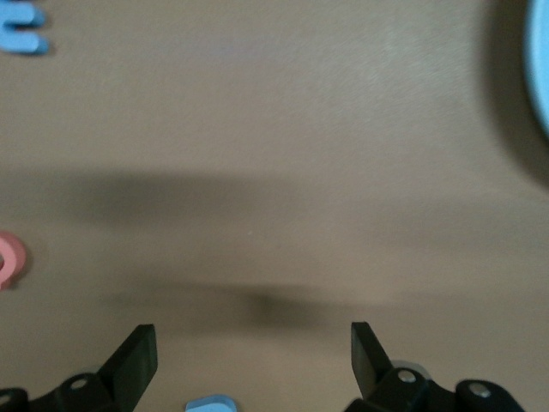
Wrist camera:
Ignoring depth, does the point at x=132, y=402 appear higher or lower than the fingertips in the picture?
Lower
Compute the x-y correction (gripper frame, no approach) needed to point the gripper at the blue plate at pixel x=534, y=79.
137 mm to the right; 122 mm up
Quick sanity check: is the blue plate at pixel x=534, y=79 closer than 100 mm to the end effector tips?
No
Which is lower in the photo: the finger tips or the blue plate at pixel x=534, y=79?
The finger tips
